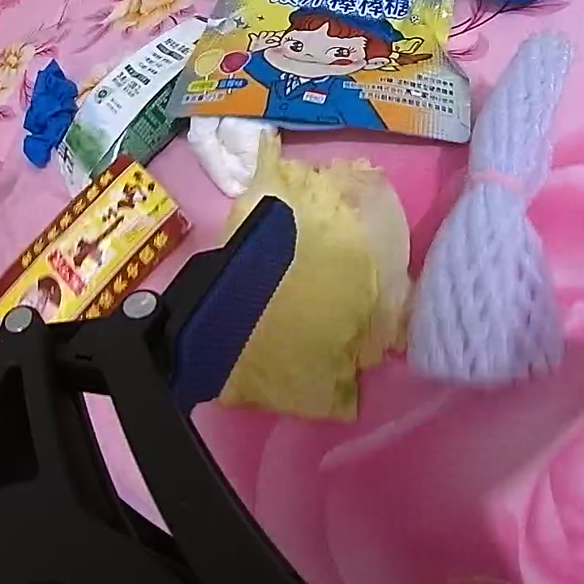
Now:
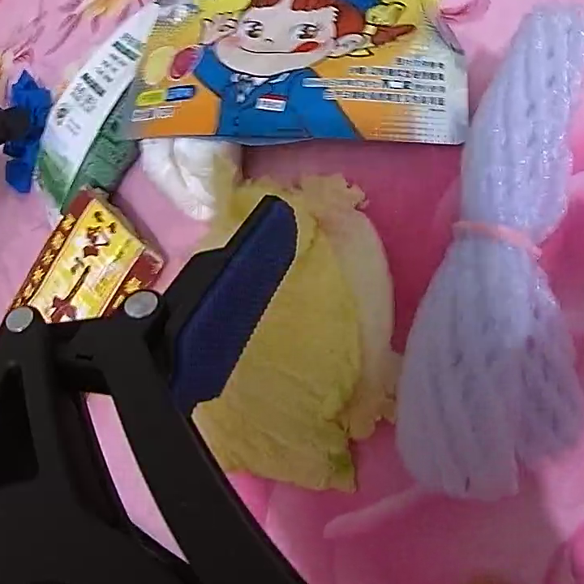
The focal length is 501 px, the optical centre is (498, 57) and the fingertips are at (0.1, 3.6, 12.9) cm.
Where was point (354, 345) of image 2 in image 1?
[370, 289]
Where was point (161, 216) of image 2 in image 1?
[191, 190]
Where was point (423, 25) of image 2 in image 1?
[438, 55]
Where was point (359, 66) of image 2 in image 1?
[388, 77]
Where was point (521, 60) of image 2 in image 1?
[519, 71]
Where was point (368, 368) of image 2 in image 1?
[380, 306]
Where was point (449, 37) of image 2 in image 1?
[457, 67]
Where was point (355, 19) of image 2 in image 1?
[382, 47]
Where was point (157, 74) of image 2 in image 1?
[208, 68]
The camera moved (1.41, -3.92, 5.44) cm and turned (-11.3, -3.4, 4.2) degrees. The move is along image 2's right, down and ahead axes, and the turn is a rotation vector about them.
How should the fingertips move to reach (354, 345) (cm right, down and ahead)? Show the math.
Same point in image 1: (370, 289)
Lens distortion: too large to triangulate
Estimated depth: about 14.3 cm
Right of the camera: about -4.8 cm
Down from the camera: about 9.7 cm
Offset = (right, down, depth) - fingertips = (-4.8, 9.7, 14.3) - (0.1, 3.6, 12.9) = (-4.9, 6.1, 1.4) cm
Is that point where the fingertips would close? no
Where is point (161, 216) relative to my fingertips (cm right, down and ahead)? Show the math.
Same point in image 1: (191, 190)
Lens distortion: large, but it has little effect on this depth
Corrected for the turn = (191, 190) rotated by (11.3, 3.4, -4.2) degrees = (246, 105)
Parallax in y = 105 - 216 = -111 px
Pixels from centre = 105 - 57 = 48 px
Depth = (focal length * move down - pixels from centre * move ahead) / parallax = (501 * (-3.92) - 48 * 5.44) / (-111) = (-1963.92 - 261.12) / (-111) = -2225.04 / (-111) = 20.0 cm
Right of the camera: about -16.9 cm
Down from the camera: about 8.0 cm
Offset = (right, down, depth) - fingertips = (-16.9, 8.0, 20.0) - (0.1, 3.6, 12.9) = (-17.0, 4.4, 7.1) cm
Is that point where the fingertips would close? no
